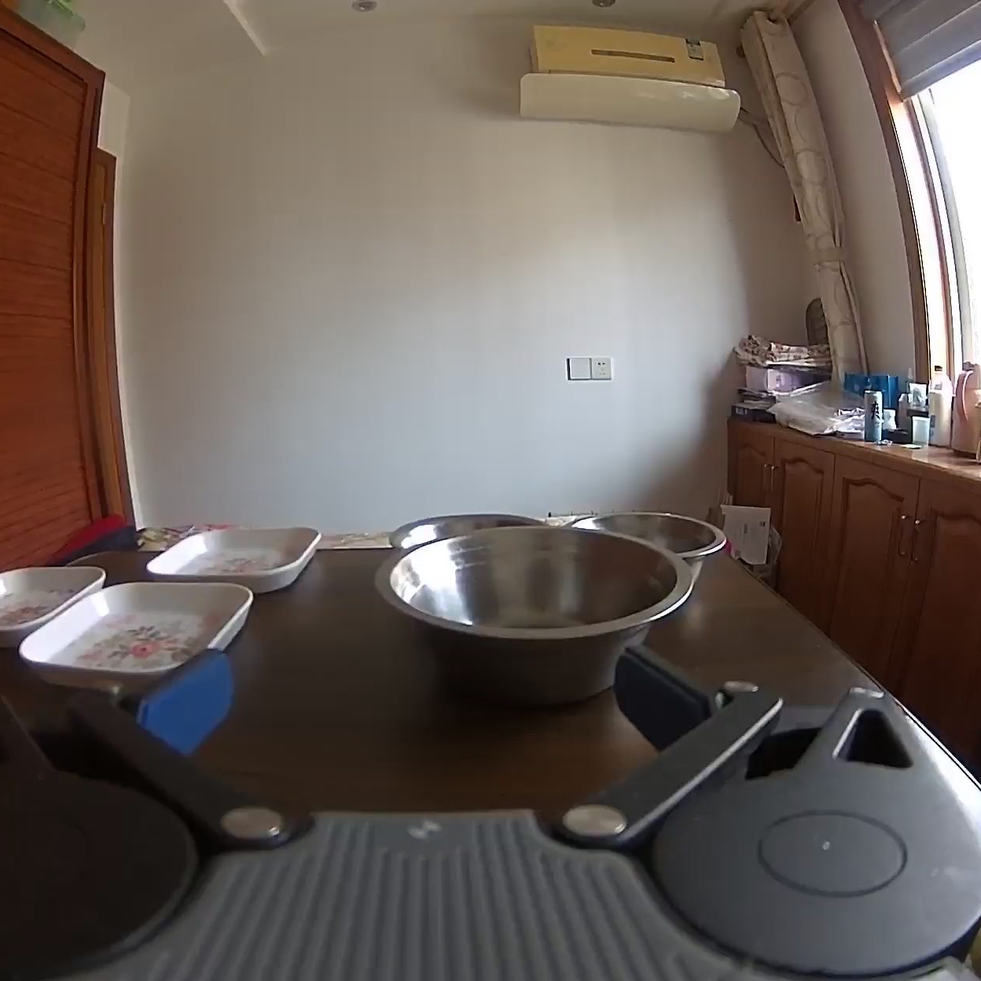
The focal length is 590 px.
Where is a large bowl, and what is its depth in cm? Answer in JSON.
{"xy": [556, 640], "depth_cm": 24.0}
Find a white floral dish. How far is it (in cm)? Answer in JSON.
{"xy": [20, 601], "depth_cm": 43.3}
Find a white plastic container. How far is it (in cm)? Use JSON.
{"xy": [129, 633], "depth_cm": 37.1}
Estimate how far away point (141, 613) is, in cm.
40.6
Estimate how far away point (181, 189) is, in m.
2.060
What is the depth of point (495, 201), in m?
2.008
